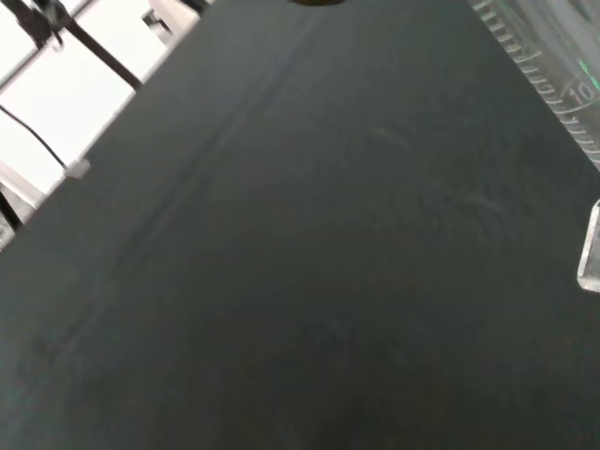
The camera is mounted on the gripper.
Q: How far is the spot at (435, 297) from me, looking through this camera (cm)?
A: 23.7
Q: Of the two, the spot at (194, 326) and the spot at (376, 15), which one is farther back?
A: spot at (376, 15)
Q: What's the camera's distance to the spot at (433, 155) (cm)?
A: 29.5
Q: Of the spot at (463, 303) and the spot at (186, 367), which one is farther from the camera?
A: spot at (186, 367)
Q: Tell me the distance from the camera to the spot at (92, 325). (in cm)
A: 38.1
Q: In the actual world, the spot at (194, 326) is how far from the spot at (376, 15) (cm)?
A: 26.8
